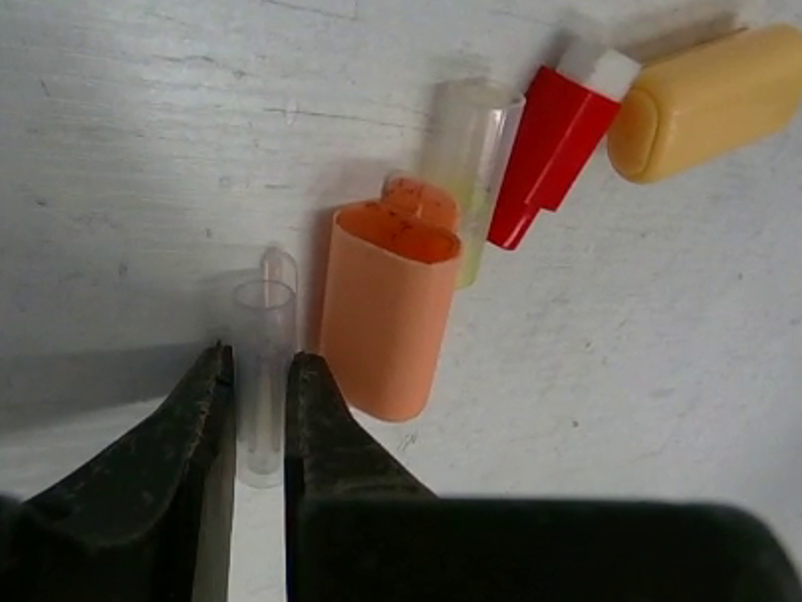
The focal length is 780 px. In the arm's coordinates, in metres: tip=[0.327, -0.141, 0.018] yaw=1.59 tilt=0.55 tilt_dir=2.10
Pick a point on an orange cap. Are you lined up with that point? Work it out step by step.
Orange cap: pixel (390, 306)
Where the gripper would land: (266, 371)
Gap right in the image ≈ 0.017 m
Gap up in the image ≈ 0.019 m
Image right, in the arm's axes = (cos(yaw), sin(yaw)) = (cos(1.59), sin(1.59)) = (-0.019, 1.000)
Image up, in the arm's axes = (-sin(yaw), cos(yaw)) = (-1.000, -0.019)
Move = gap right * image right + gap up * image up = 0.017 * (-0.019, 1.000) + 0.019 * (-1.000, -0.019) = (-0.019, 0.017) m
Goal = tip + move = (0.327, -0.141) + (-0.019, 0.017) = (0.308, -0.124) m
Distance to move = sqrt((-0.019)^2 + 0.017^2) = 0.025 m
Lined up (within 0.02 m)? 0.025 >= 0.02, so no
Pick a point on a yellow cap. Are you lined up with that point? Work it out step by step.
Yellow cap: pixel (711, 98)
Where the gripper would land: (266, 371)
Gap right in the image ≈ 0.086 m
Gap up in the image ≈ 0.044 m
Image right, in the arm's axes = (cos(yaw), sin(yaw)) = (cos(1.59), sin(1.59)) = (-0.019, 1.000)
Image up, in the arm's axes = (-sin(yaw), cos(yaw)) = (-1.000, -0.019)
Move = gap right * image right + gap up * image up = 0.086 * (-0.019, 1.000) + 0.044 * (-1.000, -0.019) = (-0.046, 0.085) m
Goal = tip + move = (0.327, -0.141) + (-0.046, 0.085) = (0.281, -0.056) m
Distance to move = sqrt((-0.046)^2 + 0.085^2) = 0.097 m
Lined up (within 0.02 m)? 0.097 >= 0.02, so no
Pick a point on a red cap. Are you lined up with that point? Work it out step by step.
Red cap: pixel (554, 142)
Where the gripper would land: (266, 371)
Gap right in the image ≈ 0.056 m
Gap up in the image ≈ 0.039 m
Image right, in the arm's axes = (cos(yaw), sin(yaw)) = (cos(1.59), sin(1.59)) = (-0.019, 1.000)
Image up, in the arm's axes = (-sin(yaw), cos(yaw)) = (-1.000, -0.019)
Move = gap right * image right + gap up * image up = 0.056 * (-0.019, 1.000) + 0.039 * (-1.000, -0.019) = (-0.040, 0.055) m
Goal = tip + move = (0.327, -0.141) + (-0.040, 0.055) = (0.287, -0.086) m
Distance to move = sqrt((-0.040)^2 + 0.055^2) = 0.068 m
Lined up (within 0.02 m)? 0.068 >= 0.02, so no
